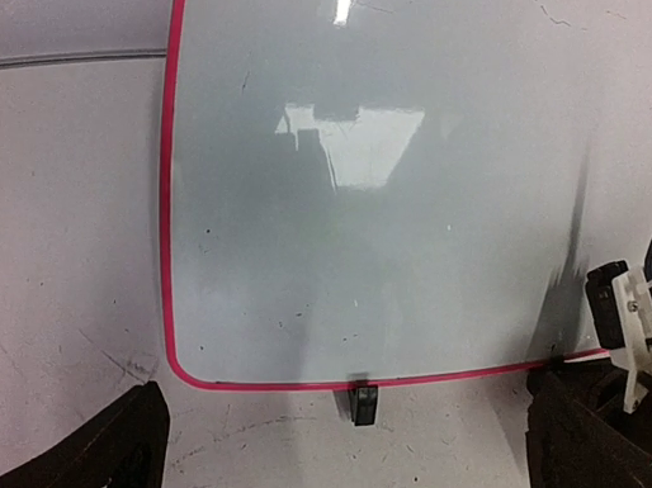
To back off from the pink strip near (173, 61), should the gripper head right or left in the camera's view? right
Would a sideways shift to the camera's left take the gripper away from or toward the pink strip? toward
